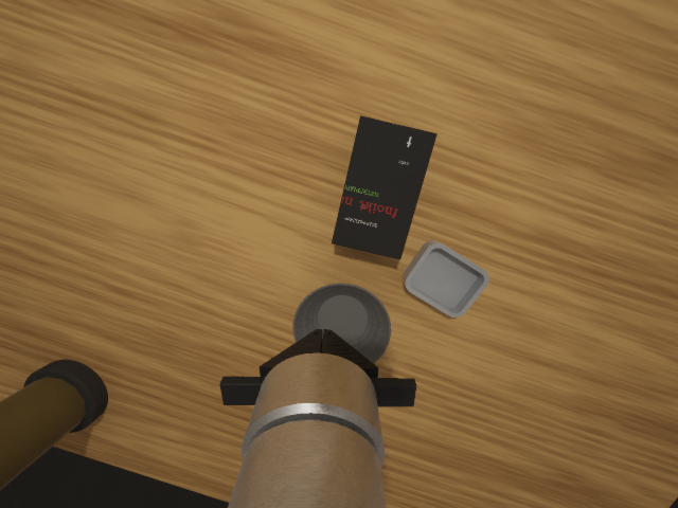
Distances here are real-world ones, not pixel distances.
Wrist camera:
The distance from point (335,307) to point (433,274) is 4.3 inches.
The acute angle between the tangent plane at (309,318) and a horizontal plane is 49 degrees.
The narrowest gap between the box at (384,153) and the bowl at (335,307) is 1.4 inches.
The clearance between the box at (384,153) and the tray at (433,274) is 0.8 inches.
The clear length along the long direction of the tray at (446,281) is 2.4 inches.
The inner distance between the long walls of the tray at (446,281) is 1.9 inches.
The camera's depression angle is 78 degrees.
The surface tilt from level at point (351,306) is 0 degrees.
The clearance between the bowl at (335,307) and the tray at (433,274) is 1.2 inches.
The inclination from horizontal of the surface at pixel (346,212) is 0 degrees.
